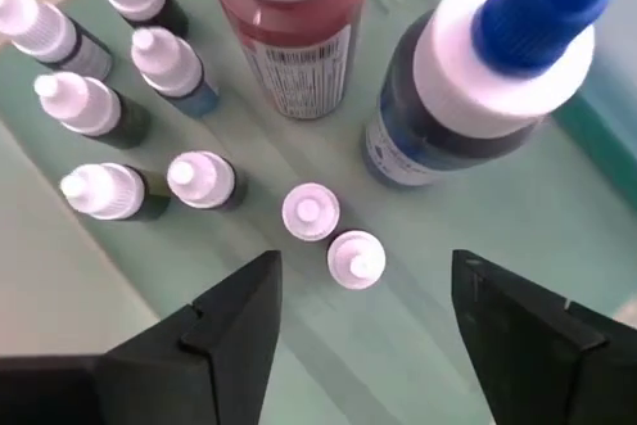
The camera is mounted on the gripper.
Is the pink-red bottle at (292, 1) supposed to come closer to the camera or go farther from the camera to get to the small white-capped bottle at (44, 32)? Answer: farther
Measured against the blue bottle at (492, 59), does the pink-red bottle at (292, 1) sit left or right in the frame? Answer: left
Which way, closer to the camera or farther from it, must the pink-red bottle at (292, 1) be carried to arrive at the white cap at (312, 202)? Answer: farther
If the goal is alignment with the white cap at (312, 202), is the correct sideways move for the gripper right or left? Answer: left
In this image, would the pink-red bottle at (292, 1) be right or left of the small white-capped bottle at (44, 32)? Answer: right
Picture-wise, is the white cap at (312, 202) up or down from the pink-red bottle at (292, 1)? Answer: down
would the blue bottle at (492, 59) travel farther from the camera or closer to it on its way to the small white-capped bottle at (44, 32)? Answer: farther
